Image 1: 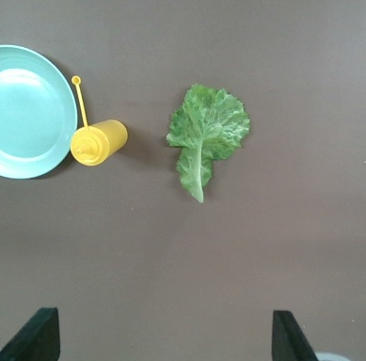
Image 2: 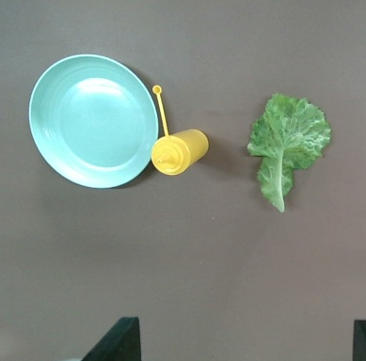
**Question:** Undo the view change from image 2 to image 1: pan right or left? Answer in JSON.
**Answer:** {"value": "left"}

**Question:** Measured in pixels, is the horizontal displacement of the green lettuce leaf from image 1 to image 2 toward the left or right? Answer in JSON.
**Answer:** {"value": "right"}

